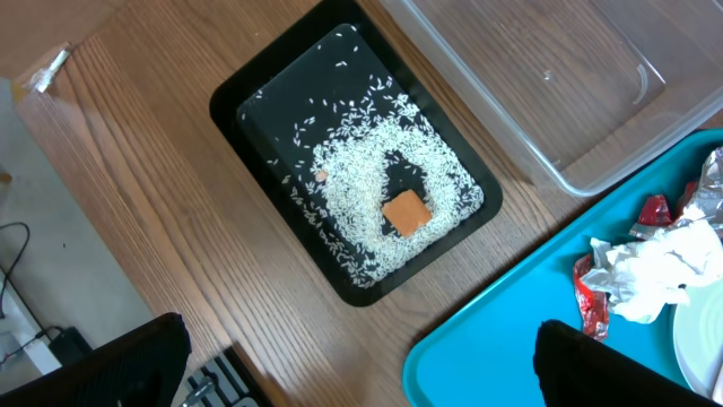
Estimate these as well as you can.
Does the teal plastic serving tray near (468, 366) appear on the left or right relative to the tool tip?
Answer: right
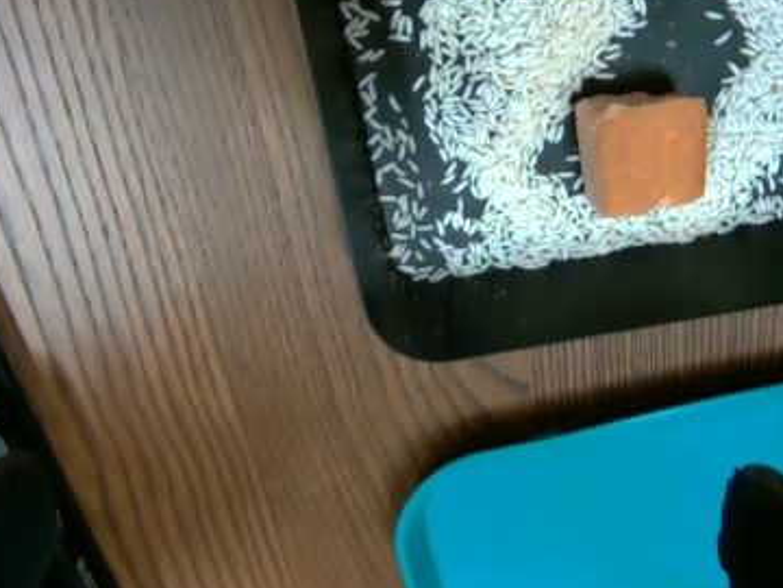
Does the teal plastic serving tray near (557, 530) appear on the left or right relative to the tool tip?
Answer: right
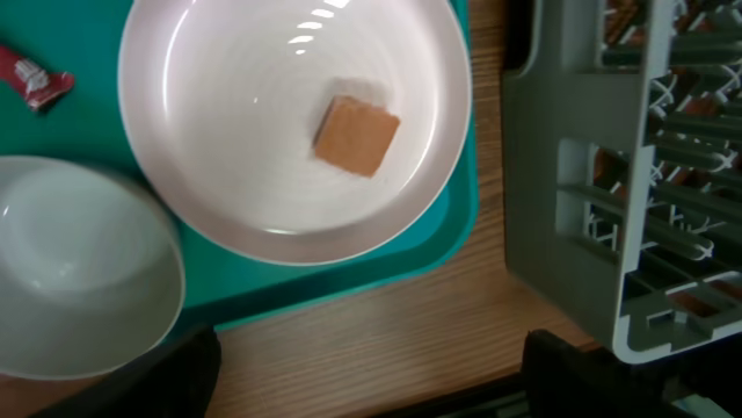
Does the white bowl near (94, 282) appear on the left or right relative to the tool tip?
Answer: left
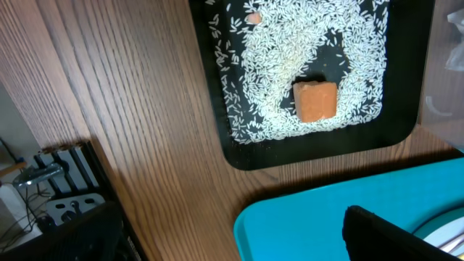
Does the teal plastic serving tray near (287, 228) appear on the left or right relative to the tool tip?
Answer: right
